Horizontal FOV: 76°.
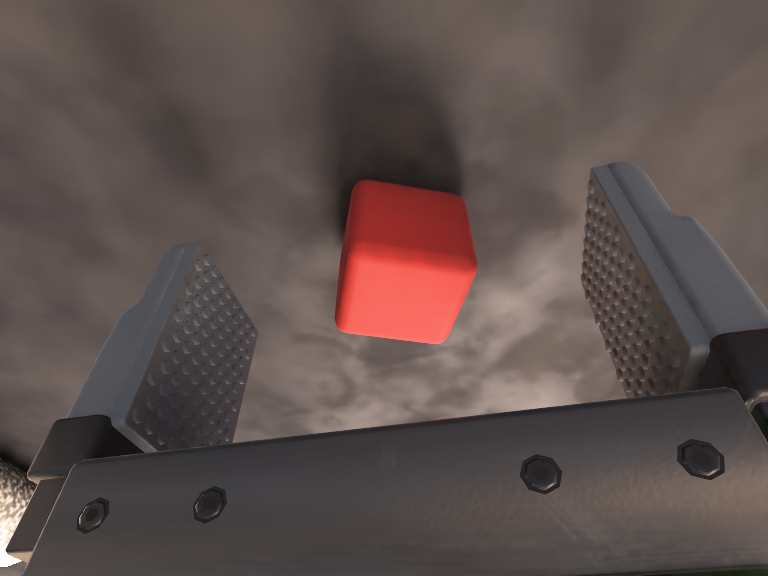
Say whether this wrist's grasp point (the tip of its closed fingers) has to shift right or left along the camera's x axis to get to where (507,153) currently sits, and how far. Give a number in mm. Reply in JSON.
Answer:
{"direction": "right", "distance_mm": 31}

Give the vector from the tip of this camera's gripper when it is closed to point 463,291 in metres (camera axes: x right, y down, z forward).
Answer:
(0.017, 0.008, -0.002)

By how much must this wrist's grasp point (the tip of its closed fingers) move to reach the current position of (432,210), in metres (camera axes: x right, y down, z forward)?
(0.010, -0.014, 0.005)

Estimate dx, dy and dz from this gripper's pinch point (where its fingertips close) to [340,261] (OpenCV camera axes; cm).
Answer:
(-1.8, -0.1, 2.4)

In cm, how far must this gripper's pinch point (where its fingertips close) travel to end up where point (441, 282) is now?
1.3

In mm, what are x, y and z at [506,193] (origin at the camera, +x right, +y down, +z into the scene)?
(37, -28, 147)

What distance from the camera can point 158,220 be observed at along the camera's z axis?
0.508ft

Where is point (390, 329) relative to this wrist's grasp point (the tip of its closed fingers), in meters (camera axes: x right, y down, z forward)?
(-0.002, 0.019, 0.008)

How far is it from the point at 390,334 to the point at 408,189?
0.137 feet

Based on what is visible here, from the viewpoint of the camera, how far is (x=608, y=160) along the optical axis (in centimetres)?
13.9

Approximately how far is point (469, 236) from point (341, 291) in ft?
0.122

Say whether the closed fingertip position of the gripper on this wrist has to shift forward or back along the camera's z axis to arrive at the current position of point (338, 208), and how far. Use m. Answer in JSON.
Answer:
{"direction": "forward", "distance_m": 0.020}

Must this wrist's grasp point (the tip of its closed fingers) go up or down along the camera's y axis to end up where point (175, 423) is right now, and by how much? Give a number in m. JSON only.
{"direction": "down", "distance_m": 0.035}

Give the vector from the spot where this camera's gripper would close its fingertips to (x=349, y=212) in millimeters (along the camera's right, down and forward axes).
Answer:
(-14, -14, 8)

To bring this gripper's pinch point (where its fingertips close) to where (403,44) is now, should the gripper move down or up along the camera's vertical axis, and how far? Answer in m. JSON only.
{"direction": "up", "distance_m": 0.051}

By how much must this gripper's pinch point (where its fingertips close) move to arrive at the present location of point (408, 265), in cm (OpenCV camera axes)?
(0.2, 0.1, -0.9)

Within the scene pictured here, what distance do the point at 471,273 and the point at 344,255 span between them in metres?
0.034

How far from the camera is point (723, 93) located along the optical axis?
126 mm

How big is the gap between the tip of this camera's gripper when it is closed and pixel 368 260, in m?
0.013

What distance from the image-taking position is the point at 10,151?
0.138 meters
